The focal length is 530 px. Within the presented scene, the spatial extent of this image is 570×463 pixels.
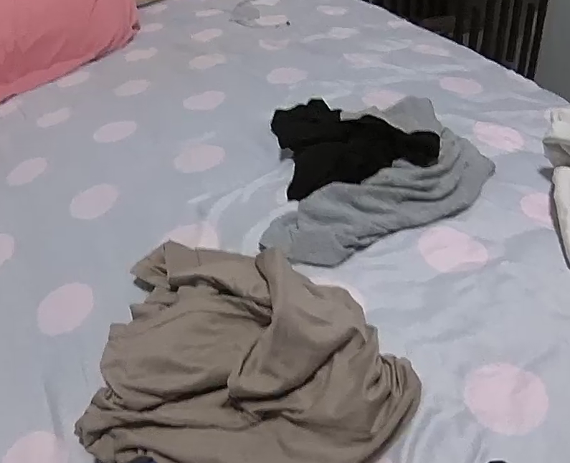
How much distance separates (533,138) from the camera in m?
0.692

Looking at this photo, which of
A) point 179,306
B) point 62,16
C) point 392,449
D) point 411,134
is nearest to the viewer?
point 392,449

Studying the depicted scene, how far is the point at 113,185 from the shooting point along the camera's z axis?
0.682m

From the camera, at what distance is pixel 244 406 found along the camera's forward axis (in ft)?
1.235

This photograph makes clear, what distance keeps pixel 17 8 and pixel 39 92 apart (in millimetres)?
245

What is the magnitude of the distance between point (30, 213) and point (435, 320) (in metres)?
0.531

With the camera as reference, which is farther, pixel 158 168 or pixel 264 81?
pixel 264 81

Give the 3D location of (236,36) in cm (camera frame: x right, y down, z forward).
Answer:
(-10.3, -41.0, 106.1)

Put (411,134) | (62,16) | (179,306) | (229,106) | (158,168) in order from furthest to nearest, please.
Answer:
(62,16) → (229,106) → (158,168) → (411,134) → (179,306)

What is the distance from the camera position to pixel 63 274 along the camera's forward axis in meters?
0.560

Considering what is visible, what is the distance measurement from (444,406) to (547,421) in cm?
8.7

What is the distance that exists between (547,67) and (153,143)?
1.426 metres

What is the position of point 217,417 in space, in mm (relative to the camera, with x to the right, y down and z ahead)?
(-52, 137, 379)

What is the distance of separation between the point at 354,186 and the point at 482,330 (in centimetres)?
20.4

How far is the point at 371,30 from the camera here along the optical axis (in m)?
1.045

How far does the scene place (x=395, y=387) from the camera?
378 mm

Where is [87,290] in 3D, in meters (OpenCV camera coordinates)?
(-0.210, 0.056, 0.536)

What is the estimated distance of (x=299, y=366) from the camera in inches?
15.04

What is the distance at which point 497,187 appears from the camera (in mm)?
604

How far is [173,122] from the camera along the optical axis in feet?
2.602

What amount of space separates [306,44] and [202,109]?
294 mm

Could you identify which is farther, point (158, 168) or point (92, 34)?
point (92, 34)

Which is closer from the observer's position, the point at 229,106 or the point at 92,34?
the point at 229,106
